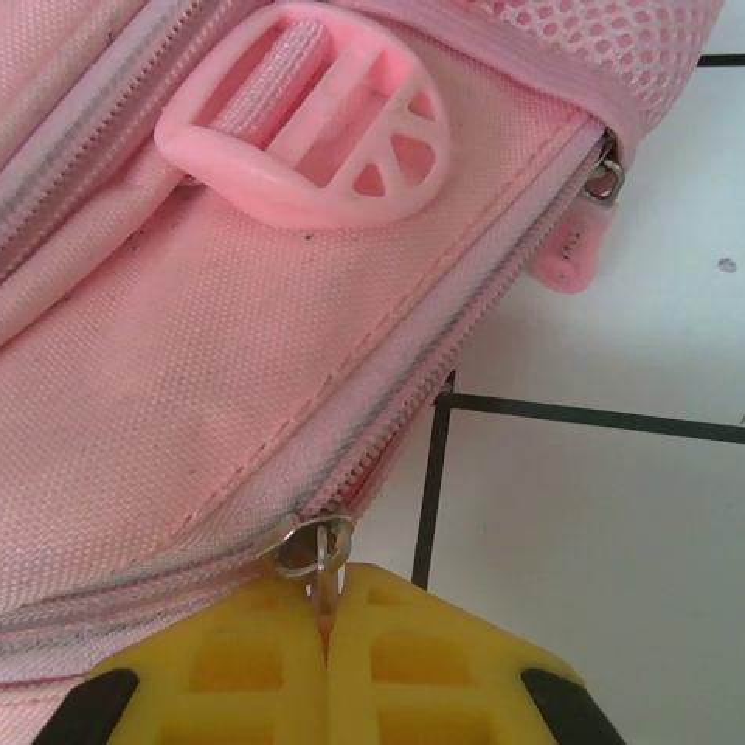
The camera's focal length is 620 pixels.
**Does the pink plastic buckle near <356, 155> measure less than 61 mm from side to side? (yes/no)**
yes

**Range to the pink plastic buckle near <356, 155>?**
7.5 cm

